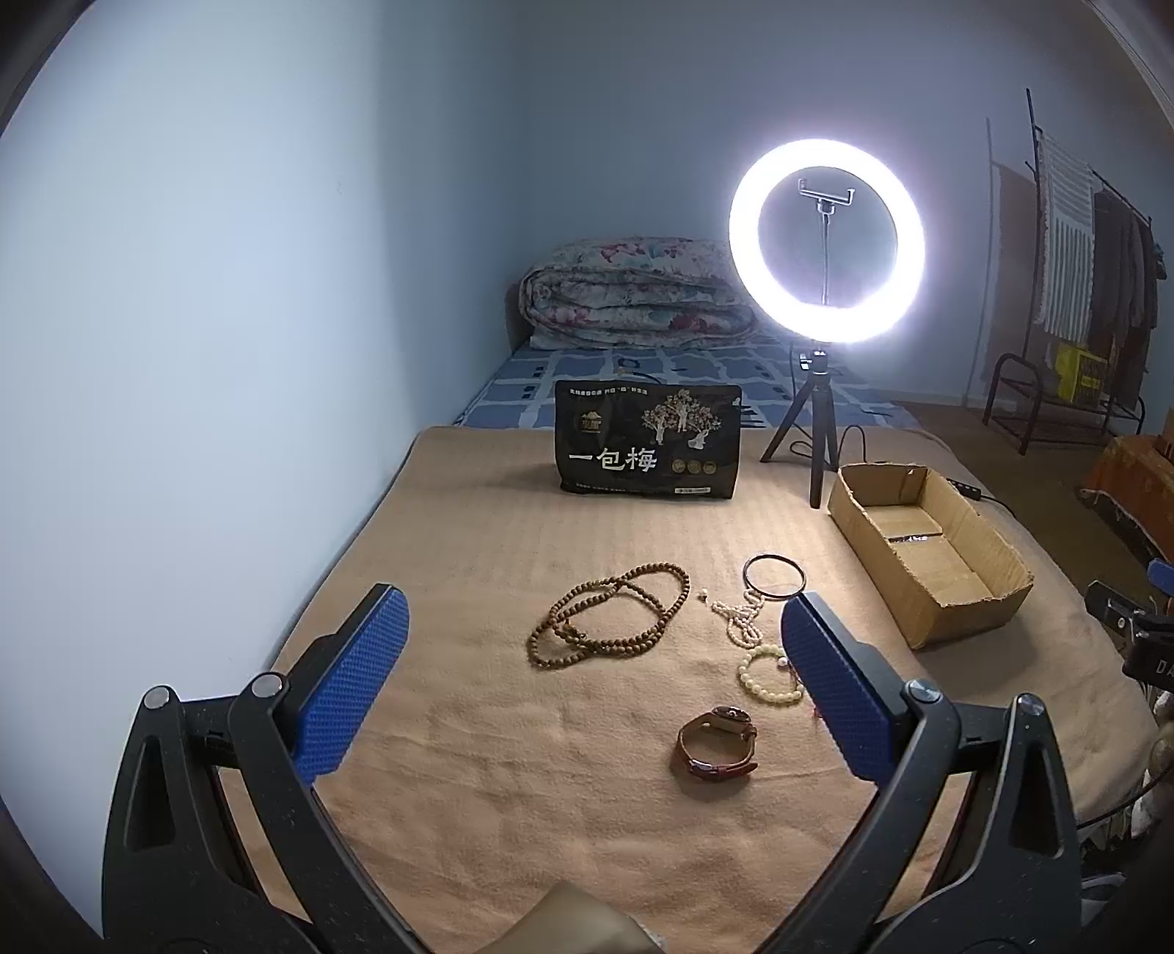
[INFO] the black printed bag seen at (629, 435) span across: 5.6 in
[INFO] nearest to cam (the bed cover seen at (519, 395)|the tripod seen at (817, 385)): The tripod
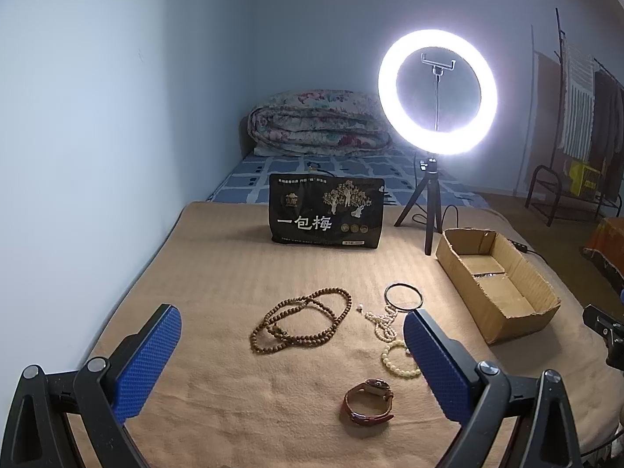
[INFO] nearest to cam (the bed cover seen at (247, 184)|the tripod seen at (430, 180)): The tripod
